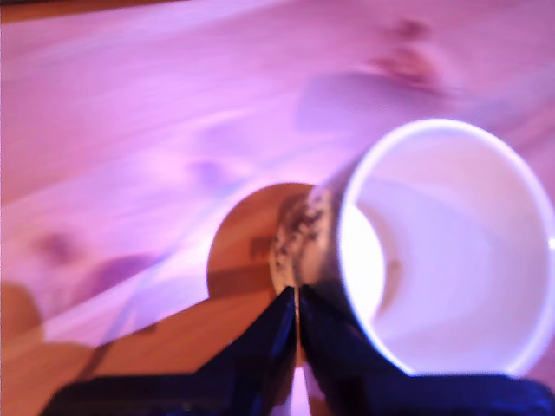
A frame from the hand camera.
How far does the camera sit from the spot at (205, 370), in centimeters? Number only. 7.9
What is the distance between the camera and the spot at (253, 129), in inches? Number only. 7.6
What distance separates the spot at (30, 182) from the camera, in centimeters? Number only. 15.6
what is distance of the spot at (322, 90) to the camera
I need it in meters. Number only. 0.211
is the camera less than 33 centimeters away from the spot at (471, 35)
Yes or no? Yes.
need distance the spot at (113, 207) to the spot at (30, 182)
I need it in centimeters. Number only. 3.1
